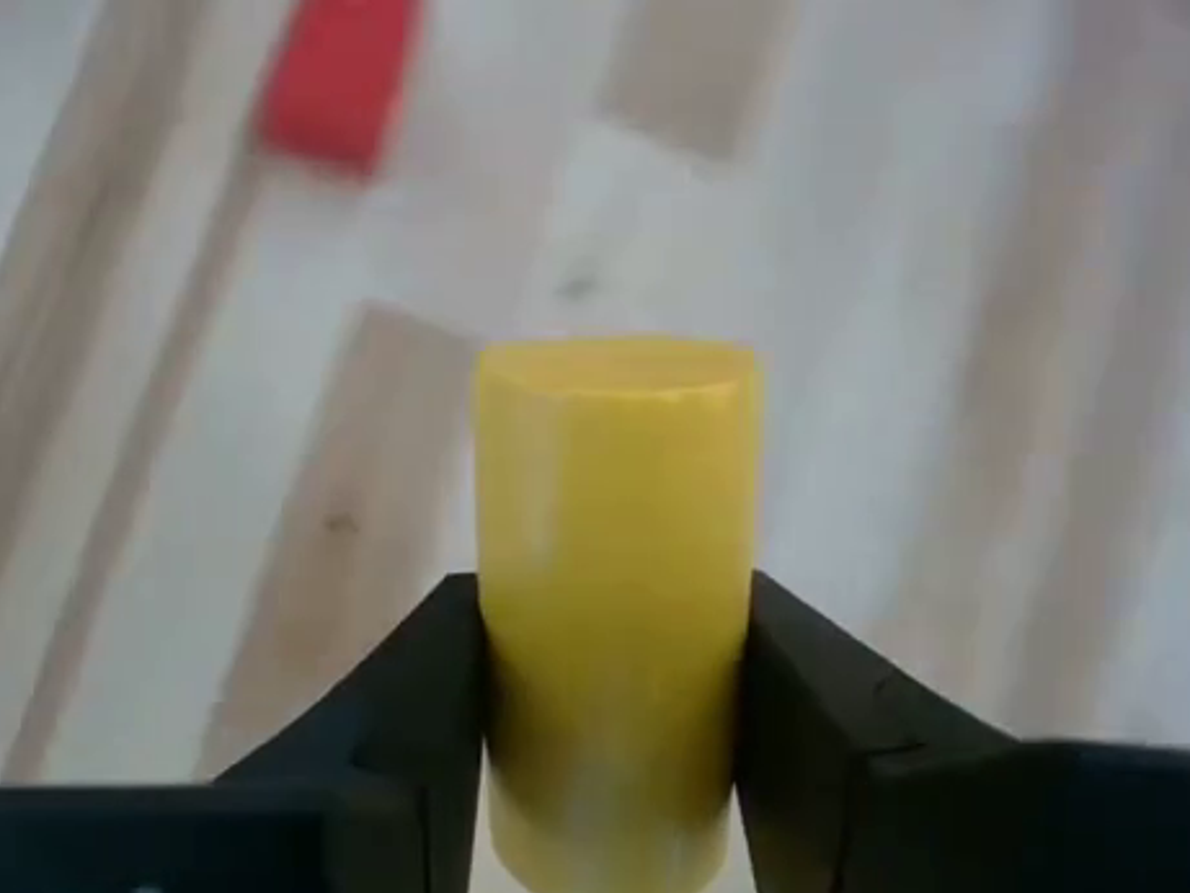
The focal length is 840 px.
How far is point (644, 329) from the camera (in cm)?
23.6
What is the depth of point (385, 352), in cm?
22.3
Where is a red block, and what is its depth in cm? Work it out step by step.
Location: (339, 68)
Opposite edges: (279, 56), (398, 90)
Apparent size = sqrt((398 - 279)^2 + (90 - 56)^2) = 124 px
Physical size: about 3.0 cm
Depth = focal length * physical size / apparent size = 840 * 3.0 / 124 = 20.3 cm
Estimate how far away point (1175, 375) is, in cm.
27.0
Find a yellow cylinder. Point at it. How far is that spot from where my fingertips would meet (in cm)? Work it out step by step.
Where the fingertips would meet: at (576, 612), depth: about 10.9 cm
Yellow cylinder: at (615, 416), depth: about 7.5 cm
Ahead = object depth - fingertip depth = 7.5 - 10.9 = -3.4 cm
Right of the fingertips: about 0.0 cm
Down from the fingertips: about -2.3 cm
Distance = sqrt(ahead^2 + right^2 + down^2) = sqrt((-3.4)^2 + 0.0^2 + (-2.3)^2) = 4.1 cm
